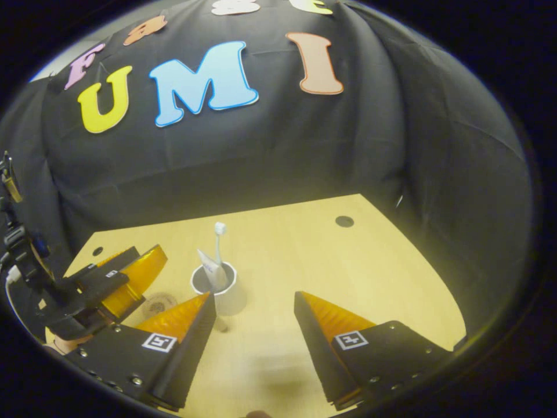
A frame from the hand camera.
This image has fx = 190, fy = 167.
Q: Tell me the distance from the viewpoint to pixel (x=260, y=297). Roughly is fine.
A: 319 mm
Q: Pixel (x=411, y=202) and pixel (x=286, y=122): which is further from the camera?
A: pixel (x=411, y=202)
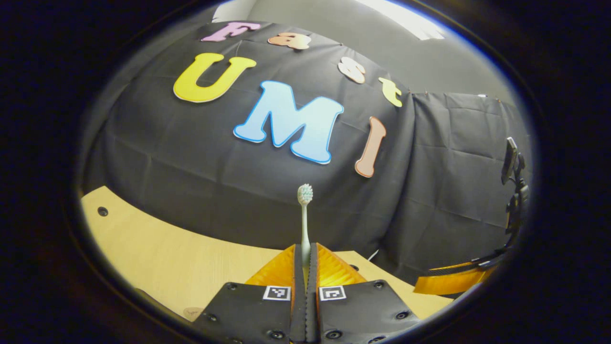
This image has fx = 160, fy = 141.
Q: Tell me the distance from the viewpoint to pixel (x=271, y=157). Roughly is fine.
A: 489 mm
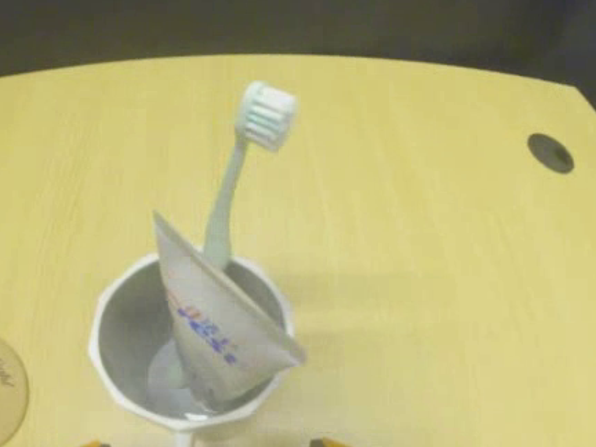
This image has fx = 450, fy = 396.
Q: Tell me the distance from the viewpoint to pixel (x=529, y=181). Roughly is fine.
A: 373 mm
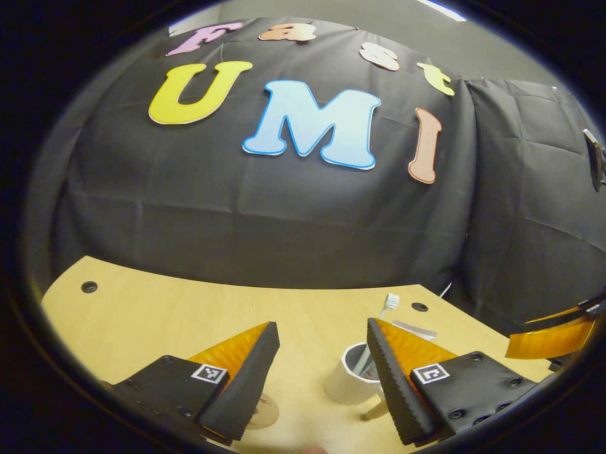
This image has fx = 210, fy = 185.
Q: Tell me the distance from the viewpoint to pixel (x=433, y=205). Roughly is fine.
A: 629 mm
